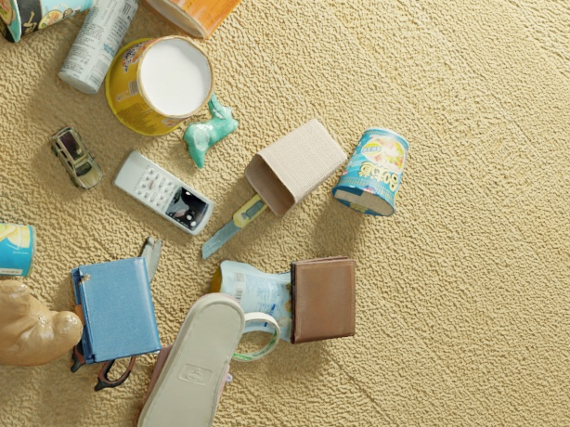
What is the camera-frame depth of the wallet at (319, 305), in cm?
124.5
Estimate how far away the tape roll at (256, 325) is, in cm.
122.6
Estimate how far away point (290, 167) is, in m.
1.18
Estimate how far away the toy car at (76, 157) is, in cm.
115.6
